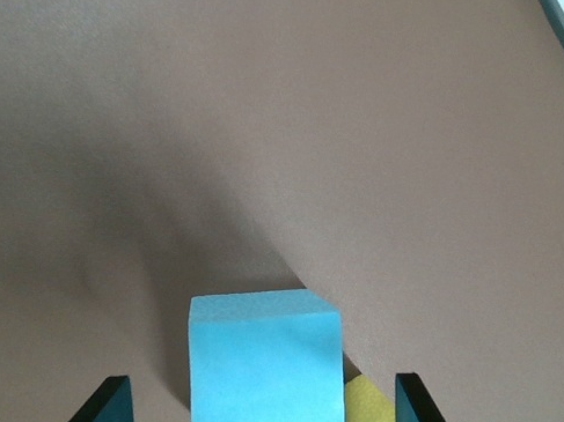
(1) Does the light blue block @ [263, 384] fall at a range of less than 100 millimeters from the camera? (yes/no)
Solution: no
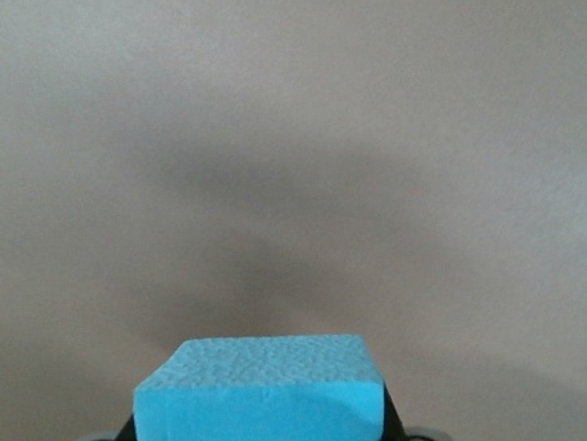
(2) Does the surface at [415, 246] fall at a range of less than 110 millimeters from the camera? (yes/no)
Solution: no
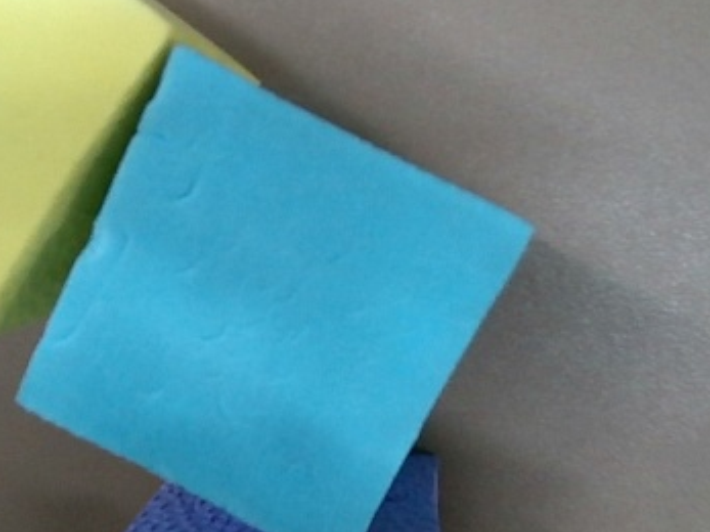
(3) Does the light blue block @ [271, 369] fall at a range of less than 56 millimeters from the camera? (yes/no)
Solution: no
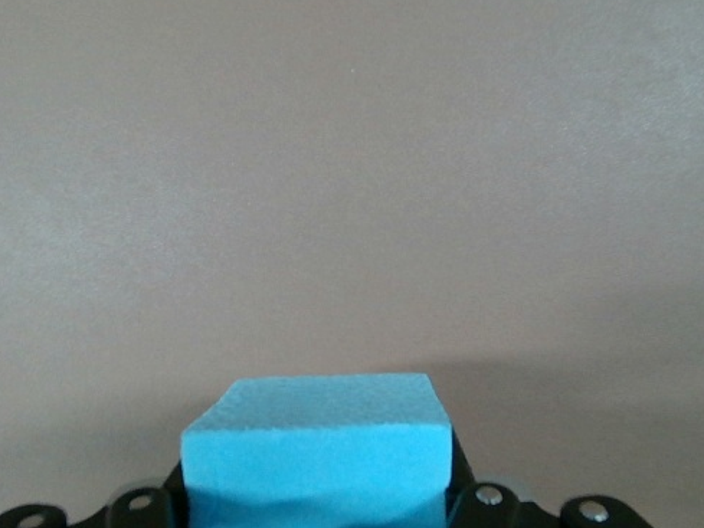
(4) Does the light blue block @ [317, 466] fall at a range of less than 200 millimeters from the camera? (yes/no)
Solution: yes
